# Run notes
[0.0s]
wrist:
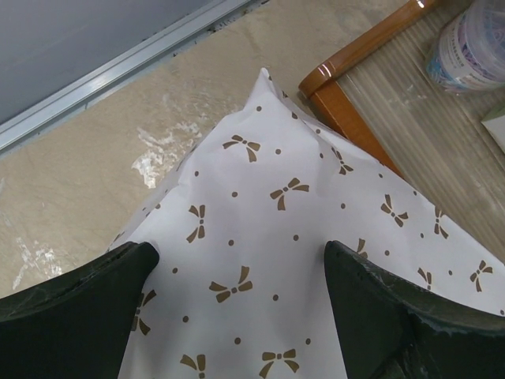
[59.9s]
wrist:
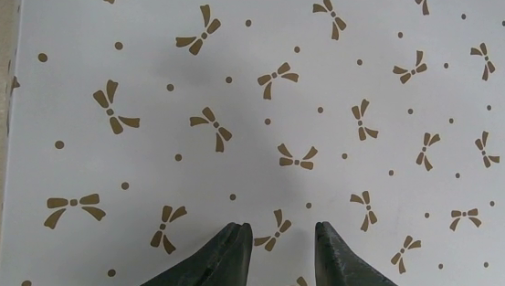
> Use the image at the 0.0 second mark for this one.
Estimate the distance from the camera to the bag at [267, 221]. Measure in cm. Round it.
about 15 cm
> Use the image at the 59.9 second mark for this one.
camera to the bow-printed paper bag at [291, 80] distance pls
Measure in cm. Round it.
about 16 cm
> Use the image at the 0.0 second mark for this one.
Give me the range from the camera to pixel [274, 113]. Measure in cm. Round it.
about 17 cm
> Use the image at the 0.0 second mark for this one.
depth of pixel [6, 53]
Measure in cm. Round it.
about 22 cm
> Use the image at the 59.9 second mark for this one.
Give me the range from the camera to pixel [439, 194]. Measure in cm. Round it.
about 18 cm
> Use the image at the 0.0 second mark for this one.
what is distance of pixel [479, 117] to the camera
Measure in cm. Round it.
about 27 cm
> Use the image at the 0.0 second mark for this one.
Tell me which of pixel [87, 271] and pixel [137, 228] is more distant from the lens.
pixel [137, 228]
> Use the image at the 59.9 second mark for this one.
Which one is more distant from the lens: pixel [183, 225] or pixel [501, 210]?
pixel [501, 210]
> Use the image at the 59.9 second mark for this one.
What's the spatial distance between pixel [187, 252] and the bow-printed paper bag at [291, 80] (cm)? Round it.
about 8 cm
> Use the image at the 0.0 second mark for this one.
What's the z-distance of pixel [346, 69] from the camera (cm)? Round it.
about 25 cm
